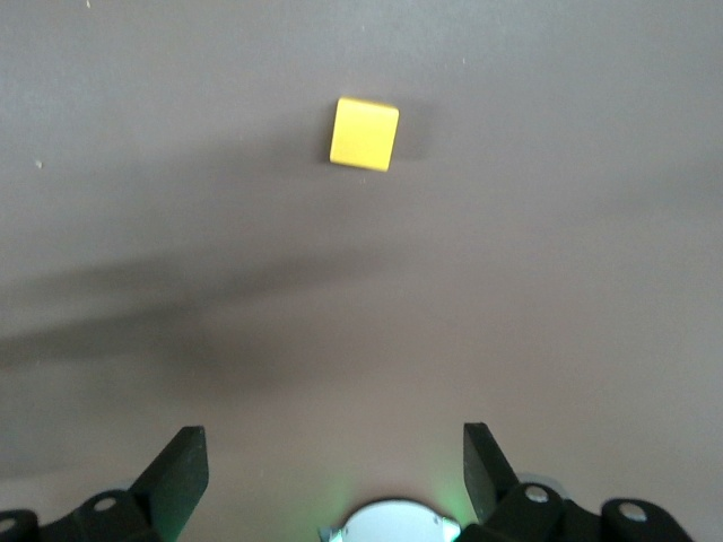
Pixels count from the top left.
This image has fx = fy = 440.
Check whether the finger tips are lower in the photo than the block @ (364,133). Yes.
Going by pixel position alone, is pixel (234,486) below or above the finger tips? Pixel (234,486) appears below the finger tips in the picture.
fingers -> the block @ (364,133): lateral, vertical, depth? It needs 0.013 m right, 0.152 m up and 0.223 m forward.
